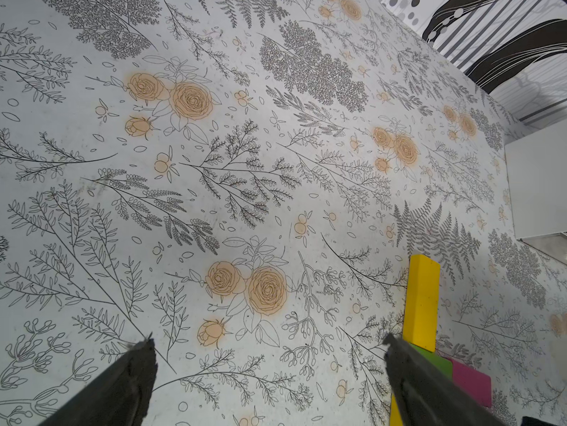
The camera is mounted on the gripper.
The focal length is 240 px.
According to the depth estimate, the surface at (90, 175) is 6.8 inches from the camera.
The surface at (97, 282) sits 6.3 inches from the camera.
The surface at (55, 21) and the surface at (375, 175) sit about 13.6 inches from each other.
